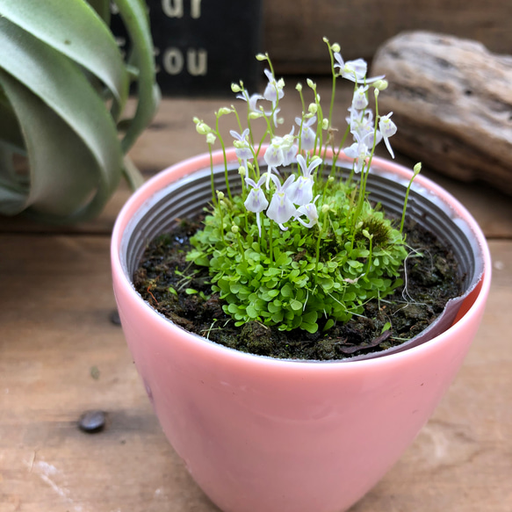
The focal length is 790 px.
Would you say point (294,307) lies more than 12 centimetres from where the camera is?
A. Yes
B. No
A
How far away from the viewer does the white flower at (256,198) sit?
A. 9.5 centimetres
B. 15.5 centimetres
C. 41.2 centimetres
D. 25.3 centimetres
B
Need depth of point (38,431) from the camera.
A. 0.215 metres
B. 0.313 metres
A
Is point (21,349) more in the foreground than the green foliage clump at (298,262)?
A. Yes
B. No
B
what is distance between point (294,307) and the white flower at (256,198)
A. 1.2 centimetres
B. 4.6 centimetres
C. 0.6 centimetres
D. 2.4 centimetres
D
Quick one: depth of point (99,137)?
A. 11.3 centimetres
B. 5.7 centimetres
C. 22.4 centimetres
C
